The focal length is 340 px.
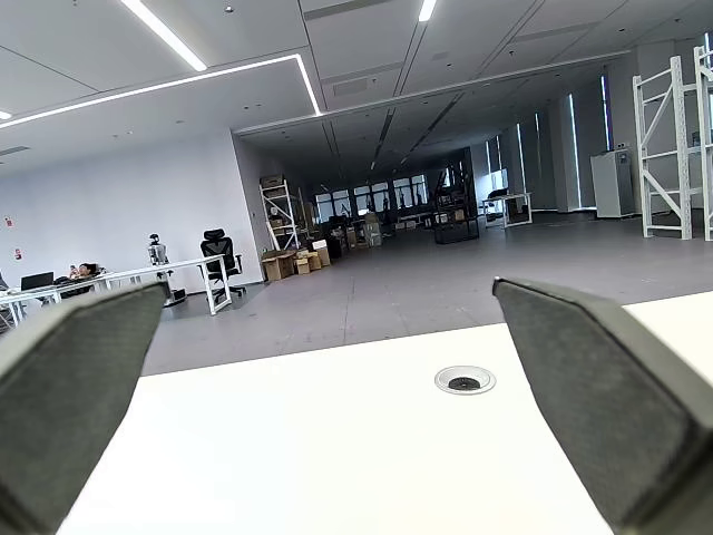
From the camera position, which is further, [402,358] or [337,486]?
[402,358]

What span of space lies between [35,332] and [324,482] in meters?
0.254

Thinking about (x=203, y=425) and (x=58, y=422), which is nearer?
(x=58, y=422)

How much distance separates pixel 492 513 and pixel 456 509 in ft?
0.074

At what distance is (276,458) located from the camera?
30.7 centimetres

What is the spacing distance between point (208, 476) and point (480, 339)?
39.8cm

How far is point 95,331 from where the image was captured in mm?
74

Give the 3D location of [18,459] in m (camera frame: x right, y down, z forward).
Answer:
(-0.058, 0.031, 0.056)

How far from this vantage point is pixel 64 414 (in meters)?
0.066

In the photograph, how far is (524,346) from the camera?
8.6cm

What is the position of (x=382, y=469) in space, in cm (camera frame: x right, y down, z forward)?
(2.2, 14.9, 26.9)

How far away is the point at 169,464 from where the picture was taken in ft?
1.069

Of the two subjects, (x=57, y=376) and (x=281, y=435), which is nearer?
(x=57, y=376)

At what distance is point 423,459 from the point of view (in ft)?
0.896

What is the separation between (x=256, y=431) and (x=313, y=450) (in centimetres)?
8.2

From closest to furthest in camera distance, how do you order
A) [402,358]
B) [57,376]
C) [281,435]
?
[57,376], [281,435], [402,358]

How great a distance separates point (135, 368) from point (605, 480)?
10.8 centimetres

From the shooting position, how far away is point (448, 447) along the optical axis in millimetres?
283

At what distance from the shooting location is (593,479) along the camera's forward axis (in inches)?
2.66

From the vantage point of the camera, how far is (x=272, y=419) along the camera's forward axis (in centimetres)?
38.1

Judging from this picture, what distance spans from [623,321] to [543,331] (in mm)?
17

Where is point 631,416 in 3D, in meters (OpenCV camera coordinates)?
(0.046, 0.022, 0.056)

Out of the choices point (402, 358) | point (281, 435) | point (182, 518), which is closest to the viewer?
point (182, 518)
